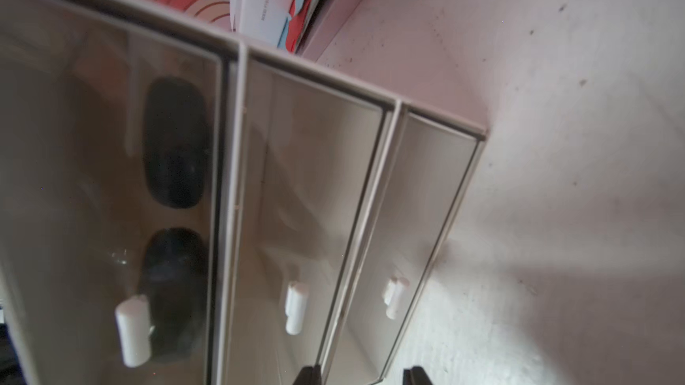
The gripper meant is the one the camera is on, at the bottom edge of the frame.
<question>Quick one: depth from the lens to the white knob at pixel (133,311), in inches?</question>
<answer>3.0</answer>
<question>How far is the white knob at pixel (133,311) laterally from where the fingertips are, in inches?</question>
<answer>left: 2.7</answer>
